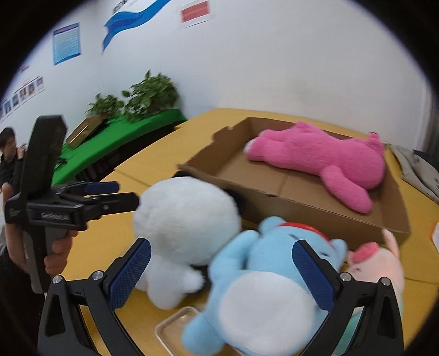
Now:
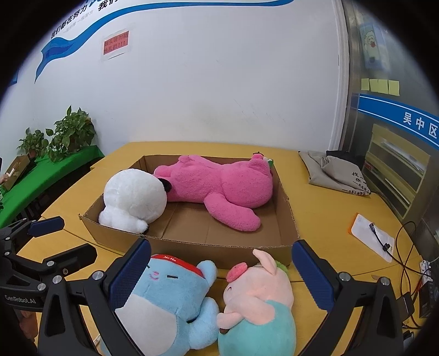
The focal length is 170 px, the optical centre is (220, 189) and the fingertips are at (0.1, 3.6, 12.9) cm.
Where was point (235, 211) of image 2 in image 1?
[352, 188]
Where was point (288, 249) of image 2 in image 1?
[403, 236]
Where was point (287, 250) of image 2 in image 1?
[401, 237]
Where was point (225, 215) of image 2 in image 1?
[342, 190]
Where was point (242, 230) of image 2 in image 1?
[357, 210]
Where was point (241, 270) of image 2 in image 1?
[374, 249]
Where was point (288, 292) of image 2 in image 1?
[402, 279]
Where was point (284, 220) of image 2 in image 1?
[391, 208]
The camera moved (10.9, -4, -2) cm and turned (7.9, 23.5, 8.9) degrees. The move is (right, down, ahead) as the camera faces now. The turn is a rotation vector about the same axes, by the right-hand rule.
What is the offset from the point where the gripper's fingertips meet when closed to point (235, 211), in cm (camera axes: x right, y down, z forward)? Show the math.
Same point in image 1: (352, 188)
Lens distortion: too large to triangulate
Depth by eye ≈ 37.9 cm
Right of the camera = (x - centre x) × depth / focal length = (235 - 220) × 37.9 / 170 = 3.3 cm
Down from the camera = (y - centre y) × depth / focal length = (211 - 189) × 37.9 / 170 = 4.9 cm
Offset = (right, down, depth) - fingertips = (3.3, 4.9, 37.9) - (0.1, 3.6, 12.9) = (3.2, 1.3, 25.0) cm
If I closed now, would that point be between the fingertips? no
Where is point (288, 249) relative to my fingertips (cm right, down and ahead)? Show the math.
Same point in image 1: (403, 236)
Lens distortion: too large to triangulate
Depth by eye ≈ 25.3 cm
Right of the camera ≈ 11.2 cm
Down from the camera ≈ 9.9 cm
Offset = (right, down, depth) - fingertips = (11.2, 9.9, 25.3) - (0.1, 3.6, 12.9) = (11.1, 6.3, 12.4) cm
If I closed now, would that point be between the fingertips? no
